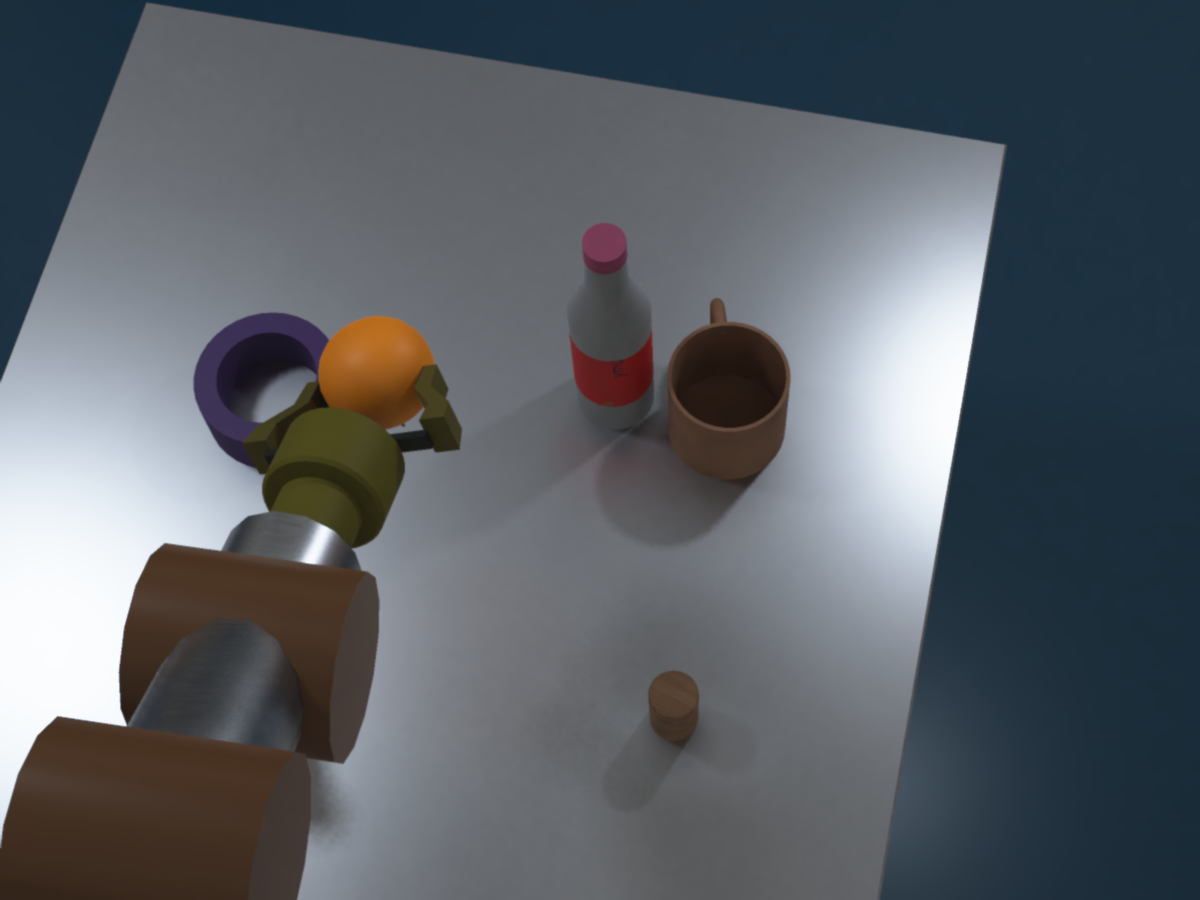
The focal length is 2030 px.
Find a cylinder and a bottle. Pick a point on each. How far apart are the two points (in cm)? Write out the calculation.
Cylinder: at (673, 705), depth ≈ 140.3 cm
Bottle: at (610, 334), depth ≈ 141.9 cm
Gap in the image plane ≈ 26.1 cm
Depth gap = 141.9 - 140.3 = 1.6 cm
Straight-line distance = √(gap in the image plane² + depth gap²) = √(26.1² + 1.6²) = 26.1 cm
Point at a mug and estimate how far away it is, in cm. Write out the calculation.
Location: (727, 395)
Opposite edges: (682, 460), (772, 339)
Apparent size = √((772 - 682)² + (460 - 339)²) = 151 px
Actual size ≈ 11.4 cm
Depth = focal length × actual size / apparent size = 2030 × 11.4 / 151 = 153.3 cm
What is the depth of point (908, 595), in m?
1.488
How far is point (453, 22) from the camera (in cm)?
266.5
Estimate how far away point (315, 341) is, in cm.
154.0
